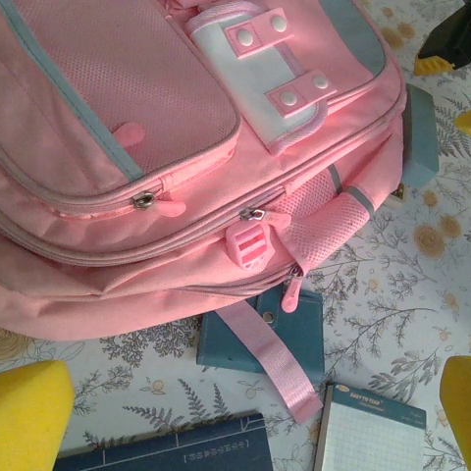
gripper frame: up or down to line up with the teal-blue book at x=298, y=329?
Down.
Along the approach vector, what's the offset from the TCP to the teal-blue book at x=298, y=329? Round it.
About 19 centimetres.
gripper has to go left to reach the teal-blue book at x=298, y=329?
No.
